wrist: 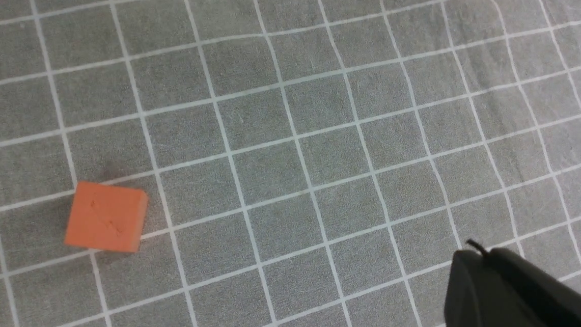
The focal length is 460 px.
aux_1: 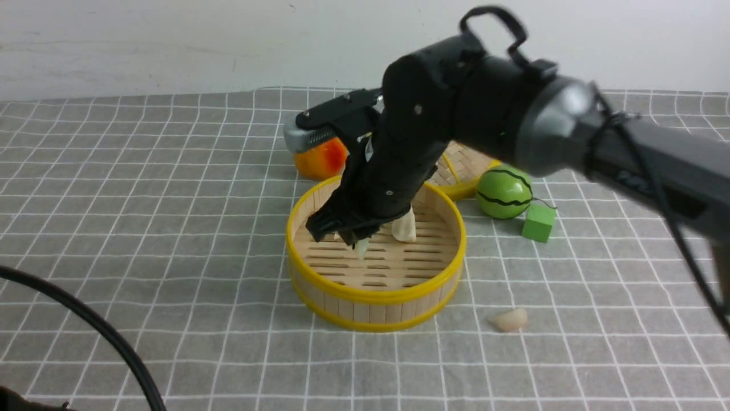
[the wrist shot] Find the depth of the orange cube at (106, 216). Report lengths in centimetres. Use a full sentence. The orange cube at (106, 216) has a depth from the camera of 26.4 centimeters.
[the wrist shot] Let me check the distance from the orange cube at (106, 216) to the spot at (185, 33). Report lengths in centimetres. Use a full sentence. The direct distance between the orange cube at (106, 216) and the spot at (185, 33) works out to 13.8 centimeters.
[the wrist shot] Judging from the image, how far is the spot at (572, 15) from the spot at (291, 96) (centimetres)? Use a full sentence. Between the spot at (572, 15) and the spot at (291, 96), the distance is 28.2 centimeters.
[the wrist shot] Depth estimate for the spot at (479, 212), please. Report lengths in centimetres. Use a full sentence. From the look of it, the spot at (479, 212) is 35.3 centimeters from the camera.
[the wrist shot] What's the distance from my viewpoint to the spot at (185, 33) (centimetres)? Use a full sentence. From the look of it, the spot at (185, 33) is 32.4 centimeters from the camera.
